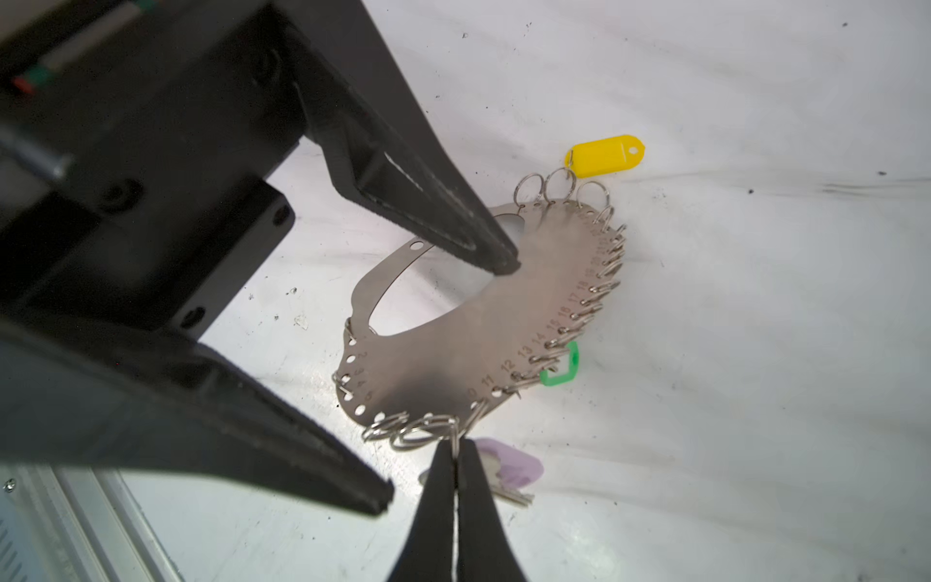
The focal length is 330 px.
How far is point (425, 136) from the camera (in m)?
0.081
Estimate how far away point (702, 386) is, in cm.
17.9
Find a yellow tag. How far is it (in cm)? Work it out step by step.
Location: (612, 154)
Opposite edges: (565, 164), (644, 148)
Span in the image = sqrt((644 - 565)^2 + (164 - 148)^2) = 81 px
Real span ≈ 5.0 cm
Depth = focal length * real span / span in the image = 330 * 5.0 / 81 = 20.4 cm
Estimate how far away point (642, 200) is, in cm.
20.5
